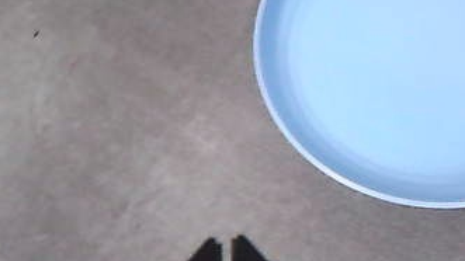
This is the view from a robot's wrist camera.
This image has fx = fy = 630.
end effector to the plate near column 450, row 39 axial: 9.9 in
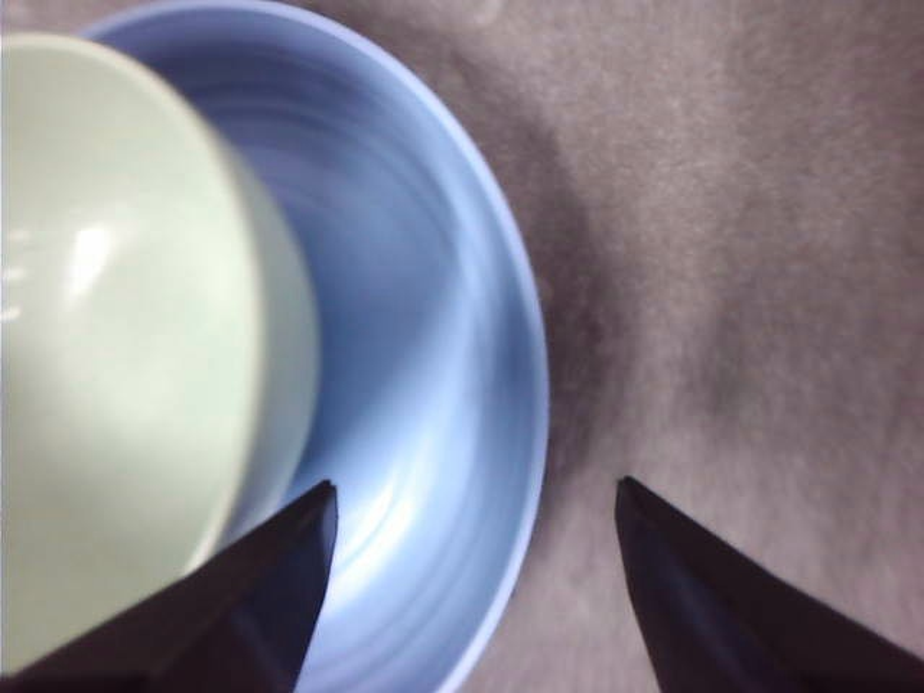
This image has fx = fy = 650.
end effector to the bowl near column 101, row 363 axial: 3.0 in
